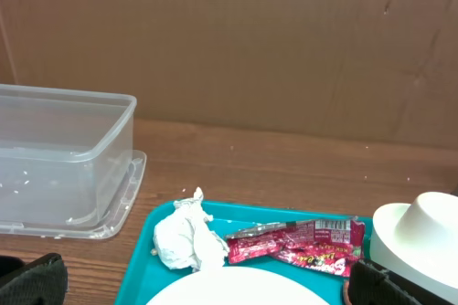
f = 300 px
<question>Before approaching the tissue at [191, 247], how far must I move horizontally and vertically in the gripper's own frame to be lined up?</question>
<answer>Left 1.6 cm, then down 12.4 cm.</answer>
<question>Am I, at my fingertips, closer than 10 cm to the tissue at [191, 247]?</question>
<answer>Nope.</answer>
